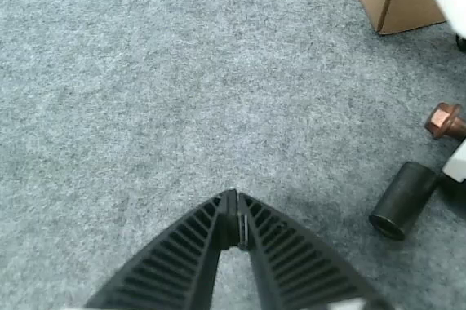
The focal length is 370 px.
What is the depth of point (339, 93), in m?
0.21
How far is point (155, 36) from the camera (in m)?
0.24
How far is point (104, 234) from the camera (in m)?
0.18
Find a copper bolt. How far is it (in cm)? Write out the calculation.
Pixel: (445, 121)
Edges: (448, 135), (450, 105)
Size in the image = sqrt((450 - 448)**2 + (135 - 105)**2) = 30 px
Real size ~ 1.6 cm
Distance from the camera = focal length * real size / size in the image = 370 * 1.6 / 30 = 19.7 cm
